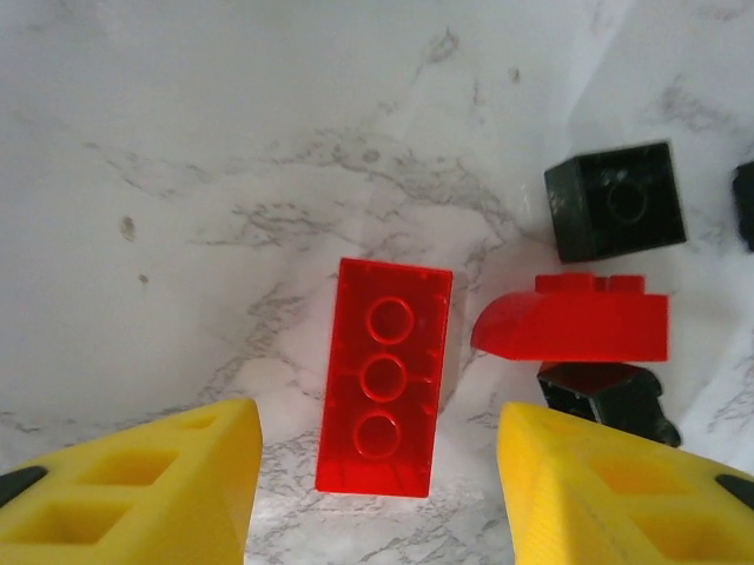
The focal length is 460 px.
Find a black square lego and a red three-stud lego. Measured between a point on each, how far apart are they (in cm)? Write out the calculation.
Black square lego: at (615, 200), depth ~ 13.6 cm
Red three-stud lego: at (383, 377), depth ~ 12.8 cm
Difference in the image plane ~ 8.6 cm
Depth difference = 13.6 - 12.8 = 0.8 cm
Total distance = sqrt(difference in the image plane**2 + depth difference**2) = sqrt(8.6**2 + 0.8**2) = 8.6 cm
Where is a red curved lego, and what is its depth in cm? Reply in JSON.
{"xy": [571, 326], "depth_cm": 12.3}
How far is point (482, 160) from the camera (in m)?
0.154
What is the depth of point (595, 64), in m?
0.160
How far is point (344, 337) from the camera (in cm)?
12.6
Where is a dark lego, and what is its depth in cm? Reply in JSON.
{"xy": [601, 394], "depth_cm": 12.4}
